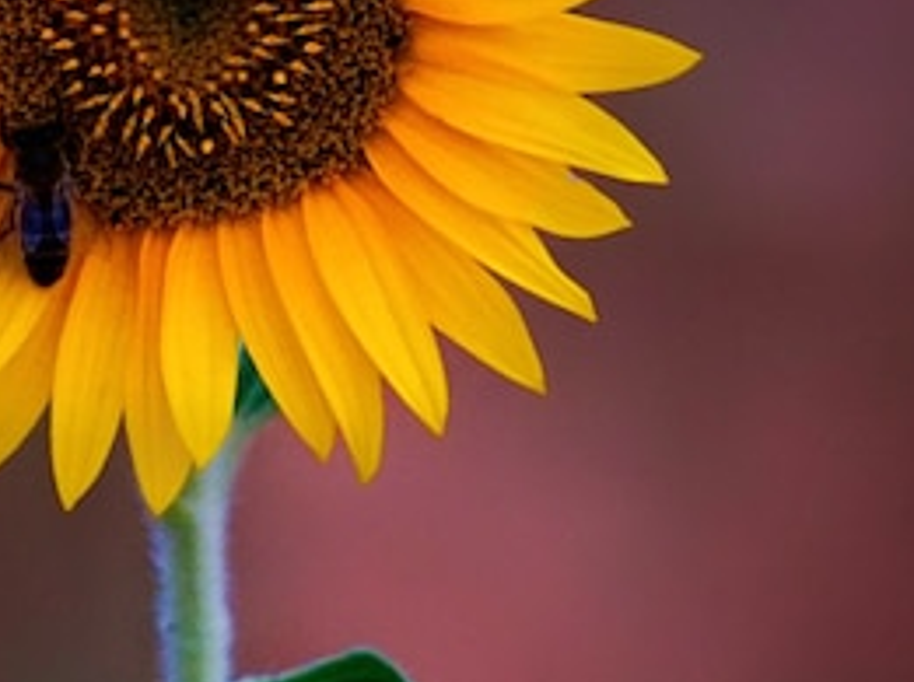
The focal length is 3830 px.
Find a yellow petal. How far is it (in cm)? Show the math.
Location: (152, 389)
Opposite edges: (145, 236), (159, 512)
Apparent size = √((159 - 145)² + (512 - 236)²) = 276 px
Actual size ≈ 2.6 cm
Depth = focal length · actual size / apparent size = 3830 · 2.6 / 276 = 36.1 cm
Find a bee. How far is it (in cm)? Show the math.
Location: (36, 201)
Opposite edges: (29, 127), (43, 285)
Apparent size = √((43 - 29)² + (285 - 127)²) = 159 px
Actual size ≈ 1.4 cm
Depth = focal length · actual size / apparent size = 3830 · 1.4 / 159 = 33.7 cm
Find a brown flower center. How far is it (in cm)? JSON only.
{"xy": [190, 12], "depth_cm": 35.6}
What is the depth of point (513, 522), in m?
0.42
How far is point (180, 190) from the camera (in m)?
0.36
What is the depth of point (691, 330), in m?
0.42
